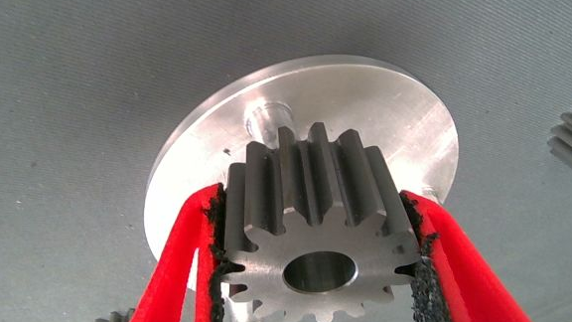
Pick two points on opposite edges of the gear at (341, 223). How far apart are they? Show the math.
Real span ≈ 3.7 cm
Opposite edges: (225, 223), (409, 223)
Span in pixels = 409 - 225 = 184 px
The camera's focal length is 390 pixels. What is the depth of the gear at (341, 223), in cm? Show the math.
Distance from the camera = focal length · real span / span in pixels = 390 · 3.7 / 184 = 7.8 cm
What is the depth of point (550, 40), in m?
0.15
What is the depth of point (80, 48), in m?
0.11
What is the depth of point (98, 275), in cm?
16.4
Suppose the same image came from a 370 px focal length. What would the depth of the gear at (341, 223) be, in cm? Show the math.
Distance from the camera = focal length · real span / span in pixels = 370 · 3.7 / 184 = 7.4 cm
